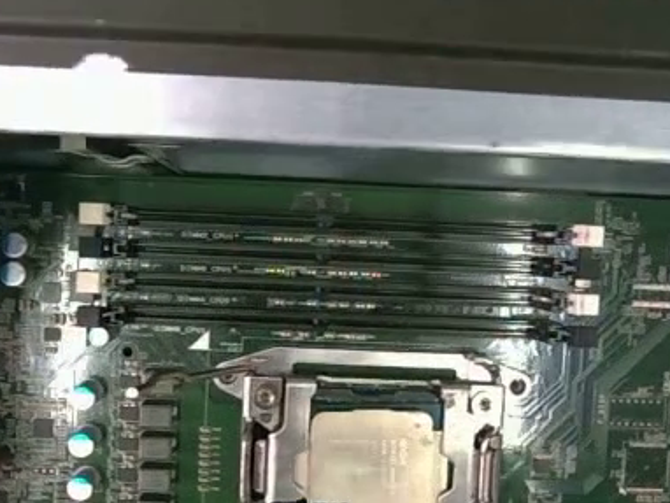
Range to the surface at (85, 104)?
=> roughly 7.1 cm
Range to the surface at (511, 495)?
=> roughly 23.5 cm
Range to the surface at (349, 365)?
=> roughly 22.6 cm
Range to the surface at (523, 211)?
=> roughly 23.1 cm
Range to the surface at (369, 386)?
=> roughly 22.5 cm
